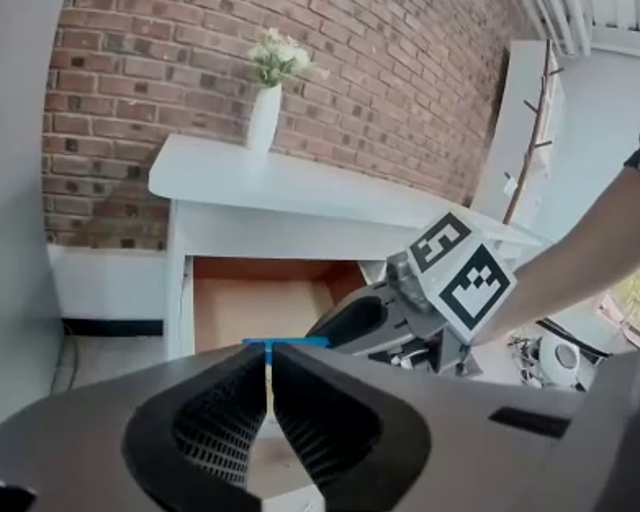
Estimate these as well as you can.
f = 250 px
**Is pixel column 428, row 336 nearer the camera than the drawer @ column 249, row 301, or is it the reverse?**
pixel column 428, row 336

**How much distance lies between pixel column 392, row 393 and the drawer @ column 249, row 301, point to point? Answer in inches. Just the number.**
14

**I wonder if pixel column 392, row 393 is further away from the camera than pixel column 486, row 285. Return a boolean.**
False

